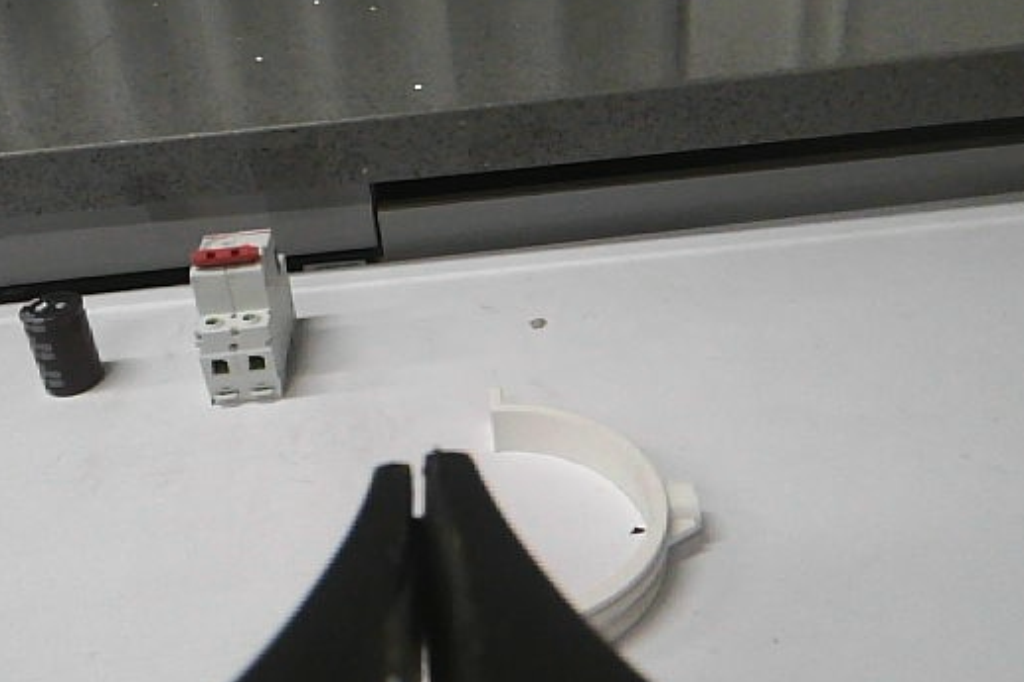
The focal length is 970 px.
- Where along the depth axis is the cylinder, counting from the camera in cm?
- Looking through the camera, the cylinder is about 48.5 centimetres away.
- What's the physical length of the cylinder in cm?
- At its longest, the cylinder measures roughly 5.1 centimetres.
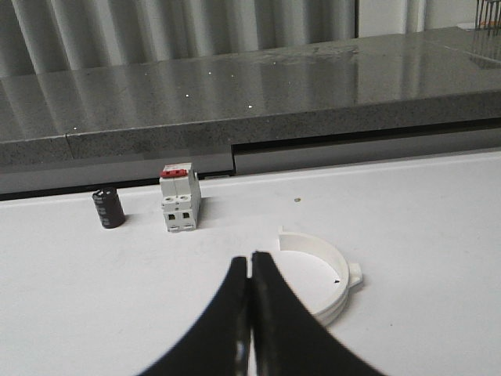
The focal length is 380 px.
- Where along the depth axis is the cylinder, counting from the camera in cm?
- Looking through the camera, the cylinder is about 48.6 centimetres away.
